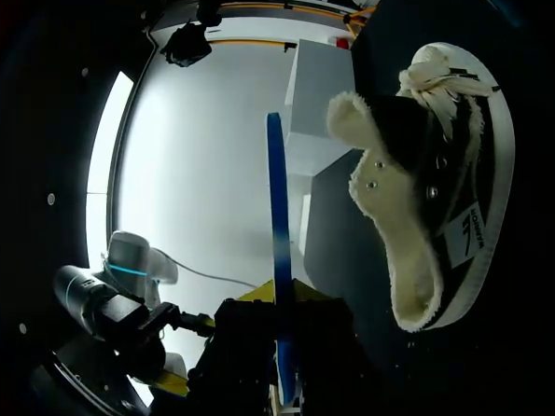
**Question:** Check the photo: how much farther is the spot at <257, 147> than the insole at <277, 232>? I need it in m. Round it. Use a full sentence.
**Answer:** How much farther the spot at <257, 147> is than the insole at <277, 232> from the camera: 1.5 m.

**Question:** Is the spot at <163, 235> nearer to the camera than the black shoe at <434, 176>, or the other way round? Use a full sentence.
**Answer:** Between the spot at <163, 235> and the black shoe at <434, 176>, the nearer to the camera turns out to be the black shoe at <434, 176>.

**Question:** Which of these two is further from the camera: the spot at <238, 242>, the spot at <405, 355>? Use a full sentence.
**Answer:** As for the spot at <238, 242> and the spot at <405, 355>, the farther away is the spot at <238, 242>.

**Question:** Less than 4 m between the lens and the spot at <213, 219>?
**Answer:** Yep.

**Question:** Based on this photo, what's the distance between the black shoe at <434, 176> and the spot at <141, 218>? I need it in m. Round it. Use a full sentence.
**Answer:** The distance of the black shoe at <434, 176> from the spot at <141, 218> is about 2.1 m.

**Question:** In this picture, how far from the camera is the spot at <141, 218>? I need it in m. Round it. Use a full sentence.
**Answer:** Relative to the camera, the spot at <141, 218> sits at a depth of 1.6 m.

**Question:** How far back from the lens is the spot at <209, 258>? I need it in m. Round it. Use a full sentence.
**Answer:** The spot at <209, 258> is at a depth of 1.6 m.

